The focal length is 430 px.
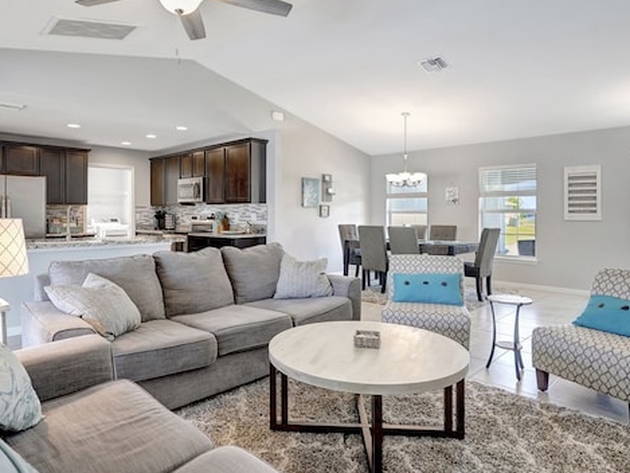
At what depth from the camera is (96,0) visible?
241cm

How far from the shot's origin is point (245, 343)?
9.08ft

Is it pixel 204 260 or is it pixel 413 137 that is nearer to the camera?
pixel 204 260

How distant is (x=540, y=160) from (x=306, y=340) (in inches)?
233

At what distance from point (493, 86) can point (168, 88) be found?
398 cm

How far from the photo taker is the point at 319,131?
24.1 ft

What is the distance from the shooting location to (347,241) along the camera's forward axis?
7109 millimetres

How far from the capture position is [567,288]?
662 cm

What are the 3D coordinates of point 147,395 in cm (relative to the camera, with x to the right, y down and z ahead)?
(-71, 67, 176)

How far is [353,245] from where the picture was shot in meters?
6.99

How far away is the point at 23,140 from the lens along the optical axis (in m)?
6.10

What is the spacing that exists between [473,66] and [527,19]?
937mm

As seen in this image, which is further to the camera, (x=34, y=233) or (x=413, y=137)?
(x=413, y=137)

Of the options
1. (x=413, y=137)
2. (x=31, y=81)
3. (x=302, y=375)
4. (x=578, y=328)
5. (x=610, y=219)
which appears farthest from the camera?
(x=413, y=137)

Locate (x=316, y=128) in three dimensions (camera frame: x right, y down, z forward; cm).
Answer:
(1, -185, 730)

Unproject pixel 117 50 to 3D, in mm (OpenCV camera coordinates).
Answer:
(-2106, -1981, 4390)

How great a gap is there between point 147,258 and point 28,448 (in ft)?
6.24

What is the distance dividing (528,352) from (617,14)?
9.71 ft

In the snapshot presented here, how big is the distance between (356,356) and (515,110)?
5135 mm

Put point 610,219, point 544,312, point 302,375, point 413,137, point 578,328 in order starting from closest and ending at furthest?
point 302,375 < point 578,328 < point 544,312 < point 610,219 < point 413,137

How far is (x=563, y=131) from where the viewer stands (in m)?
6.48

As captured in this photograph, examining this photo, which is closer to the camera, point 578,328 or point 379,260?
point 578,328

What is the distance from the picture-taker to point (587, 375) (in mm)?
2645
